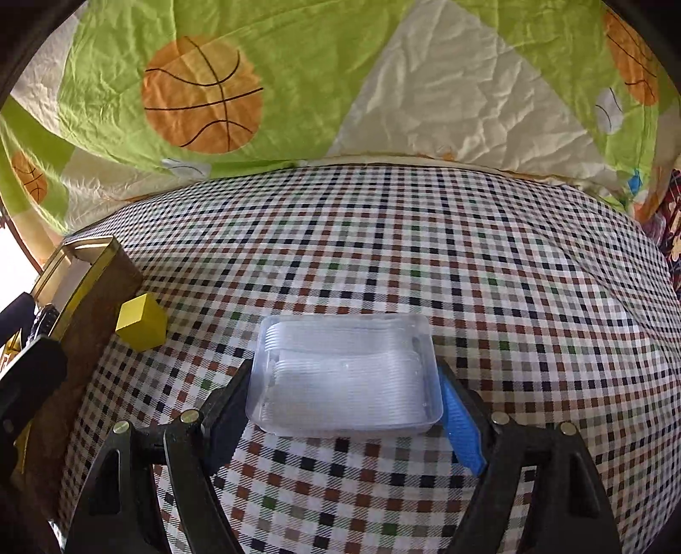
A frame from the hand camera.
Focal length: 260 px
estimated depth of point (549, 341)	12.2 cm
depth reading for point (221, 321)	15.6 cm
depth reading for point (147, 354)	14.2 cm
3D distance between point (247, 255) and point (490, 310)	17.9 cm
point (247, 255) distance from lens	19.5 cm
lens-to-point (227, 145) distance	23.6 cm
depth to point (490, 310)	14.1 cm
